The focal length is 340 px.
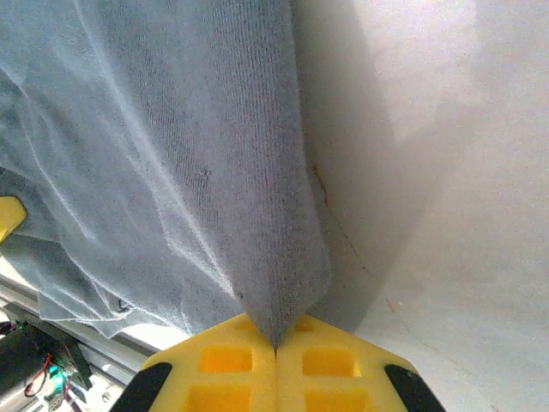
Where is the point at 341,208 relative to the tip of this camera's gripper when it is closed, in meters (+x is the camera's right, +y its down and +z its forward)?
(0.019, -0.033, 0.003)

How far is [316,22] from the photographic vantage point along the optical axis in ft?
0.263

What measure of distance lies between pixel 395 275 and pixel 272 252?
1.60 inches

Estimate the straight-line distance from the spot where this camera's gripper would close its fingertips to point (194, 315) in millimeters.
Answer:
49

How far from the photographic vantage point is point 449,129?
73mm

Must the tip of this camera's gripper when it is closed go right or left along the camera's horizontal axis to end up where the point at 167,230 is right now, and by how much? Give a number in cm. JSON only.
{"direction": "left", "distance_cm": 4.0}

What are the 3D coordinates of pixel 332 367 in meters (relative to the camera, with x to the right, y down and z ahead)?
(0.013, 0.035, 0.073)

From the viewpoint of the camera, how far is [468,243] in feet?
0.265

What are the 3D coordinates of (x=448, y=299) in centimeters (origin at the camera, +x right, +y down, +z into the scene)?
(4.7, 2.5, 8.9)

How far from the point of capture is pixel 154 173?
11.5 cm

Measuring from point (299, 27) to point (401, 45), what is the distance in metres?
0.026

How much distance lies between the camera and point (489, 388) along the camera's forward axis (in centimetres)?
9.3

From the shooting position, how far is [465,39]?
66 millimetres

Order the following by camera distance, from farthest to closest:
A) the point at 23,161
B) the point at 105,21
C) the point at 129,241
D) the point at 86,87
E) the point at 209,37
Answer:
the point at 23,161 → the point at 129,241 → the point at 86,87 → the point at 105,21 → the point at 209,37

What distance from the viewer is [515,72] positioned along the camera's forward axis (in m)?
0.063

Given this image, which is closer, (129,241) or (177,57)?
(177,57)

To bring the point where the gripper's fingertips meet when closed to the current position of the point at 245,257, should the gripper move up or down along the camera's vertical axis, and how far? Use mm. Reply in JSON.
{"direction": "up", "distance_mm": 21}

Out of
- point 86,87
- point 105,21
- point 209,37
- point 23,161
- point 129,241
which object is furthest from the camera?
point 23,161

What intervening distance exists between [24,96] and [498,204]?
7.83 inches

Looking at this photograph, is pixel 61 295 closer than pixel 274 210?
No

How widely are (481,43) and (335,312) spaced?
0.087 metres

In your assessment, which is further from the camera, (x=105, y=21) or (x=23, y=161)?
(x=23, y=161)

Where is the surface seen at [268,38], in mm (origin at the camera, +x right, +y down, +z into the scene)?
(-1, -35, 71)

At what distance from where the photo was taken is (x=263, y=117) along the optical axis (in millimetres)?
74

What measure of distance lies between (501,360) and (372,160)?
0.063m

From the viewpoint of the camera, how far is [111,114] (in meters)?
0.127

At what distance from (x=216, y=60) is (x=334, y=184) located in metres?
0.045
